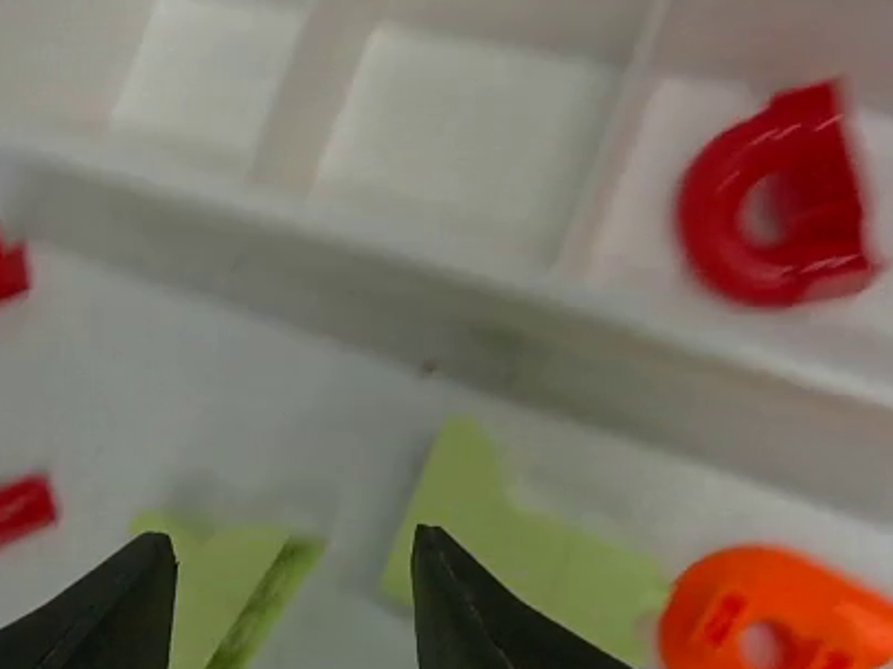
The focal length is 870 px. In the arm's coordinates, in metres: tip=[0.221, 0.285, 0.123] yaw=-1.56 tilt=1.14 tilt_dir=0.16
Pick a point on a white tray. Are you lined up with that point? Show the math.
White tray: at (472, 101)
Spot straight below the gripper: (391, 577)
Offset right in the image ≈ 0.025 m
Offset up in the image ≈ 0.136 m
Image right, in the arm's axes = (cos(yaw), sin(yaw)) = (cos(-1.56), sin(-1.56)) = (0.011, -1.000)
Image up, in the arm's axes = (-sin(yaw), cos(yaw)) = (1.000, 0.011)
Move = offset right * image right + offset up * image up = 0.025 * (0.011, -1.000) + 0.136 * (1.000, 0.011) = (0.136, -0.024) m
Target = tip + move = (0.221, 0.285) + (0.136, -0.024) = (0.357, 0.261) m
Distance to move = sqrt(0.136^2 + (-0.024)^2) = 0.138 m
Lined up (within 0.02 m)? 0.138 >= 0.02, so no
